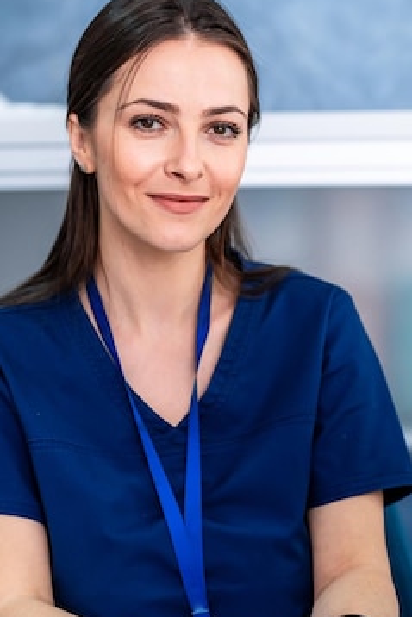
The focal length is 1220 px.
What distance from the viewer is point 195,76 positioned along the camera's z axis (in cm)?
144

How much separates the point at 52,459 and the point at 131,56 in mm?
486

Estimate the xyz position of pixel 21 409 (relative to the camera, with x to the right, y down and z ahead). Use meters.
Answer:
(-0.21, 0.12, 1.42)

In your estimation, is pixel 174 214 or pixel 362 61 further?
pixel 362 61

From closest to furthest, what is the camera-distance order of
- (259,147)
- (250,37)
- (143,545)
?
(143,545) → (259,147) → (250,37)

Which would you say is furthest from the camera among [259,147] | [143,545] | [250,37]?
[250,37]

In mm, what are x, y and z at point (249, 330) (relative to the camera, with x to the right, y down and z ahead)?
(53, 27, 1513)

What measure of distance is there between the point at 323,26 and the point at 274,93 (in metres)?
0.15

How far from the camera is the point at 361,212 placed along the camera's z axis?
81.1 inches

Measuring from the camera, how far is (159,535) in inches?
54.1

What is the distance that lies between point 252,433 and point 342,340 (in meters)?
0.16

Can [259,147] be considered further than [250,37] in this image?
No

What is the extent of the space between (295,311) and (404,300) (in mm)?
628

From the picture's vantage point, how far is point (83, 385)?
1.46 meters

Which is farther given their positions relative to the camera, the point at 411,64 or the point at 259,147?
the point at 411,64

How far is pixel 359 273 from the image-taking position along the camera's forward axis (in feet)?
6.95

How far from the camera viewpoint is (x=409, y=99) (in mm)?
2285

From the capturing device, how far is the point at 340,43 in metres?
2.27

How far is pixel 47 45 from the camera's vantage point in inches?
89.0

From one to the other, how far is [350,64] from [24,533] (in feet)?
4.07

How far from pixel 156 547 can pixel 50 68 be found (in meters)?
1.17

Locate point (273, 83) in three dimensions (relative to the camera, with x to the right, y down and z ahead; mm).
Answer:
(124, -417, 2277)

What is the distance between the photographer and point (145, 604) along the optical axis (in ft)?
4.49
